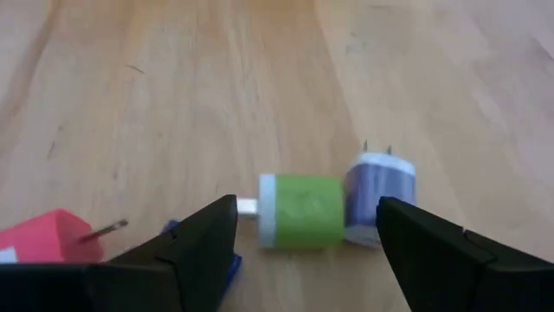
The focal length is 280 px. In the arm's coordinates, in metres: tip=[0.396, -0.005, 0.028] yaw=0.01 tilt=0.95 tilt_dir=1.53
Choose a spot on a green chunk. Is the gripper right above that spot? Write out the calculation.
Green chunk: pixel (301, 212)
Where the gripper would land: (305, 205)
Offset right in the image ≈ -0.002 m
Offset up in the image ≈ -0.003 m
Image right, in the arm's axes = (cos(yaw), sin(yaw)) = (cos(0.01), sin(0.01)) = (1.000, 0.010)
Image up, in the arm's axes = (-sin(yaw), cos(yaw)) = (-0.010, 1.000)
Move = offset right × image right + offset up × image up = -0.002 × (1.000, 0.010) + (-0.003) × (-0.010, 1.000) = (-0.002, -0.003) m
Target = tip + move = (0.396, -0.005) + (-0.002, -0.003) = (0.394, -0.008) m
Length of the move = √((-0.002)² + (-0.003)²) = 0.004 m
Lined up (within 0.02 m)? 0.004 < 0.02, so yes
